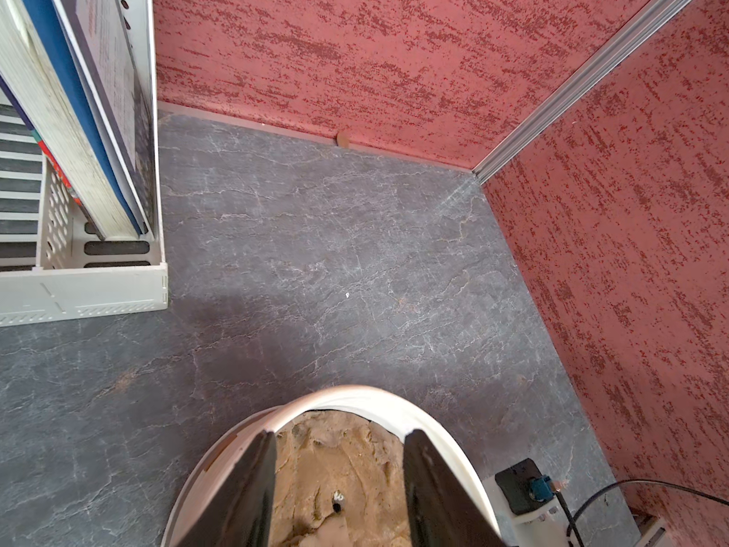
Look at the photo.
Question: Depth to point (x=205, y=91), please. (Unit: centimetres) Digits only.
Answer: 44.8

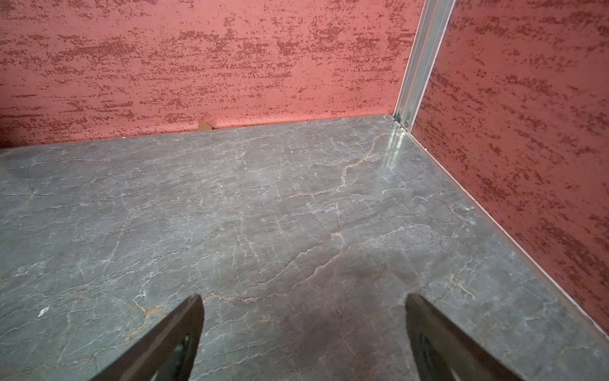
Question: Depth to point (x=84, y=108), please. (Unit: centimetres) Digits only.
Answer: 37.7

